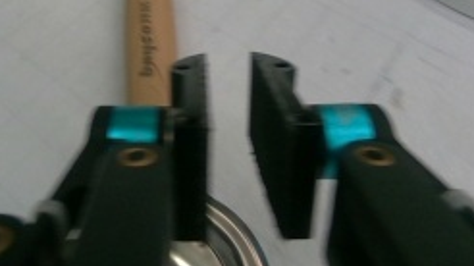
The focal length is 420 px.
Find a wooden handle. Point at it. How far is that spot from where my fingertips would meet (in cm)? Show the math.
Where the fingertips would meet: pixel (217, 99), depth ≈ 11.2 cm
Wooden handle: pixel (149, 18), depth ≈ 18.5 cm
Ahead = object depth − fingertip depth = 18.5 − 11.2 = 7.3 cm
Right of the fingertips ≈ -2.4 cm
Down from the fingertips ≈ -3.1 cm
Distance = √(ahead² + right² + down²) = √(7.3² + (-2.4)² + (-3.1)²) = 8.3 cm
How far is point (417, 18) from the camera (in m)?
0.215
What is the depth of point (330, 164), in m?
0.076
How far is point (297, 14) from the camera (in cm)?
21.6
